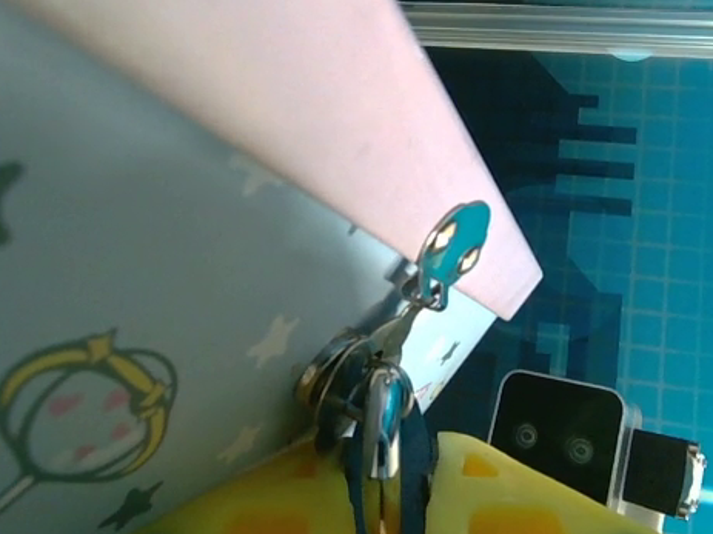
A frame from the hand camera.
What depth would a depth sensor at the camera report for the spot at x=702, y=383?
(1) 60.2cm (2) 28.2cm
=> 1
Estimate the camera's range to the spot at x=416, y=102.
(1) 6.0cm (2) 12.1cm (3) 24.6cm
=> 1
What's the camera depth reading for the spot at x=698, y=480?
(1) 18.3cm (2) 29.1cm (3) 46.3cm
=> 1
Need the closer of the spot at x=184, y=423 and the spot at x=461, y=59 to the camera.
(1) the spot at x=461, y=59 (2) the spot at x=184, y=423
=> 2
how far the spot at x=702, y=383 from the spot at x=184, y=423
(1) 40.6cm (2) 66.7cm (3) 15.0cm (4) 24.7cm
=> 2
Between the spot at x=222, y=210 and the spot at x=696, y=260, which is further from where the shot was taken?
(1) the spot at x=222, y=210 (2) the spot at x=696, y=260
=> 2
